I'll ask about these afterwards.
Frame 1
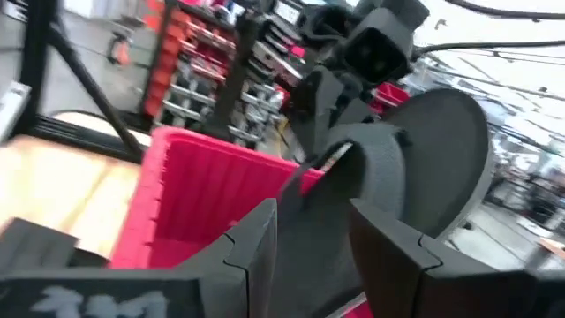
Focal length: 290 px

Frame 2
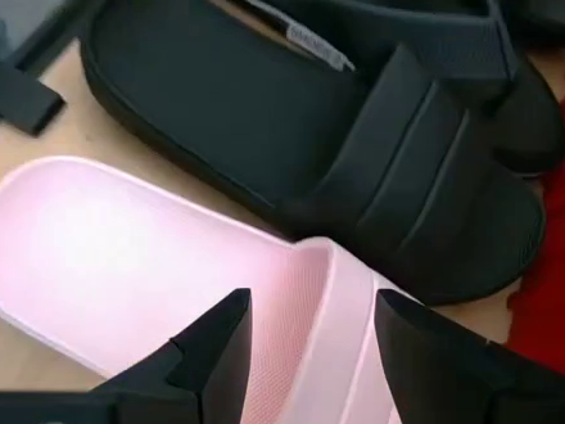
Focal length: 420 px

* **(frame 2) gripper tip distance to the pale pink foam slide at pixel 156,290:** 105 mm
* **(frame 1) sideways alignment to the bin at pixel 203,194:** 148 mm left
